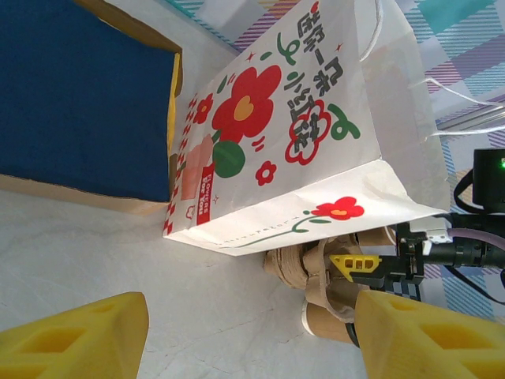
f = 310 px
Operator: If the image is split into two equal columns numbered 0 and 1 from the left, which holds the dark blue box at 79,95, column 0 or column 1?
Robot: Column 0
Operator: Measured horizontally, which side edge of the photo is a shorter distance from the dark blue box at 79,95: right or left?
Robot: Left
